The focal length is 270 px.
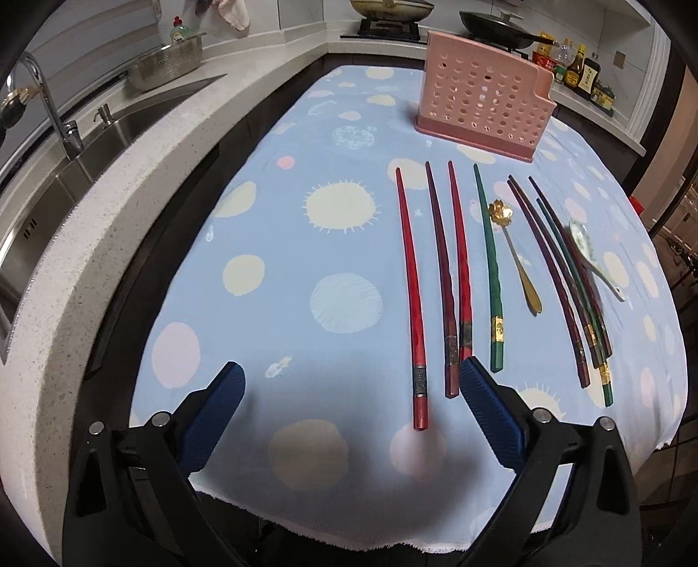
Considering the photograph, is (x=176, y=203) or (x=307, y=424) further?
(x=176, y=203)

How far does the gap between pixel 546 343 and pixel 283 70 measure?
0.561m

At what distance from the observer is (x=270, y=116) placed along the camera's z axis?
40.2cm

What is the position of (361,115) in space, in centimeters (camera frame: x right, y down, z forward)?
(1.6, -23.6, 32.6)

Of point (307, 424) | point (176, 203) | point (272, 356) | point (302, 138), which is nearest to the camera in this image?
point (307, 424)

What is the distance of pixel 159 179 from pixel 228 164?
127 mm

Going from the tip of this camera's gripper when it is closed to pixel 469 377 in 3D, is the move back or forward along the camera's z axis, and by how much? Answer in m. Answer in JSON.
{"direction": "back", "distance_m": 0.029}

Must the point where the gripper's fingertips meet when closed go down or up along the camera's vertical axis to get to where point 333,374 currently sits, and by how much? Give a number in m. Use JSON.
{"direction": "down", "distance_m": 0.020}

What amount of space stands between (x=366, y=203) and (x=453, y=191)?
3.63 inches

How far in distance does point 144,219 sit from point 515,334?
1.043 ft

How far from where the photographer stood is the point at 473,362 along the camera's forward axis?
0.102 m

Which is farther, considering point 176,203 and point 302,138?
point 302,138

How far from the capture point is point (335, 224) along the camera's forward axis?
0.716 ft

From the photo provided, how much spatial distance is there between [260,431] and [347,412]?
2.10 inches

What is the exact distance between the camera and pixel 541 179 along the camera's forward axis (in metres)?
0.275

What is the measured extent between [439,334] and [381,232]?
9.3 cm

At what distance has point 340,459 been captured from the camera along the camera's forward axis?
127 millimetres

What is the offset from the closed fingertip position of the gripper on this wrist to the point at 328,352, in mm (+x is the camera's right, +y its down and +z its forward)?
(-13, 8, 32)

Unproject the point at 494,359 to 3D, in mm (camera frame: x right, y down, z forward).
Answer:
(97, 51, 155)

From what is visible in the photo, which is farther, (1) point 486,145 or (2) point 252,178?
(1) point 486,145

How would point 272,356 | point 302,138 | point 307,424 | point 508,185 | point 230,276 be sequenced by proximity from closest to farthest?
point 307,424, point 272,356, point 230,276, point 508,185, point 302,138

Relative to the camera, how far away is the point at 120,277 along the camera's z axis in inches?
6.34

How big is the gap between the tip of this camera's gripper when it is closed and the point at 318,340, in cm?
4.1

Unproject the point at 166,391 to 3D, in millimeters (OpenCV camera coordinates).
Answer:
(-127, 76, 143)

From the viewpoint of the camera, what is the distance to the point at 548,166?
0.298m

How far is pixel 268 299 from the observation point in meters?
0.181

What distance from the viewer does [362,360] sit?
160 mm
